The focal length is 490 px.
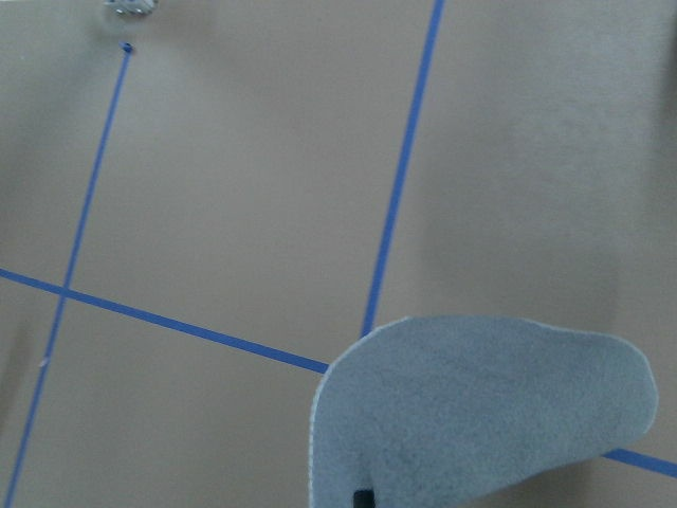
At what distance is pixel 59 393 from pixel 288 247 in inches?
15.05

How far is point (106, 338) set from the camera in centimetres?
63.1

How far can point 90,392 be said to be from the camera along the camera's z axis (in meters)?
0.63

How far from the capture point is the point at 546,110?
46.1 cm

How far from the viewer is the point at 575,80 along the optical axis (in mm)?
454

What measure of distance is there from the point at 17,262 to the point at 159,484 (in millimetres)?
399

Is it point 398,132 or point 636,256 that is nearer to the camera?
point 636,256

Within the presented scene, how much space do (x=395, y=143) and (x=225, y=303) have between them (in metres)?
0.26

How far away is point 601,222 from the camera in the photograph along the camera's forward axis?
42.8 centimetres

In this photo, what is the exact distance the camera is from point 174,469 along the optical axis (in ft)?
1.84

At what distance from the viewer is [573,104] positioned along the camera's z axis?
45.2 centimetres

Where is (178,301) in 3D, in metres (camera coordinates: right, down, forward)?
(-0.197, 0.059, 0.595)

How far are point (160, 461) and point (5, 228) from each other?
0.45m

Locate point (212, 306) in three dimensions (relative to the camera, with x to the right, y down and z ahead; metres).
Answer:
(-0.150, 0.063, 0.575)

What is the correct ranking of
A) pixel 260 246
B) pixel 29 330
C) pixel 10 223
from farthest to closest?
pixel 10 223, pixel 29 330, pixel 260 246

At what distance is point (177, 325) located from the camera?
590 millimetres

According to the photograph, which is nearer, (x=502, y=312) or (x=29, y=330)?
(x=502, y=312)

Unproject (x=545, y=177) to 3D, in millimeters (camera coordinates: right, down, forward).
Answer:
(190, -70, 452)

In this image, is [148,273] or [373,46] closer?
[373,46]

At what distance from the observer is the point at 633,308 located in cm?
40.9

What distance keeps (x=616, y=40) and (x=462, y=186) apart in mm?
188

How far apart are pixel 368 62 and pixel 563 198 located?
0.26 meters

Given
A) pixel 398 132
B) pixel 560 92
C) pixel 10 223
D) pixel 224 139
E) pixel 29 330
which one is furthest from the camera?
pixel 10 223
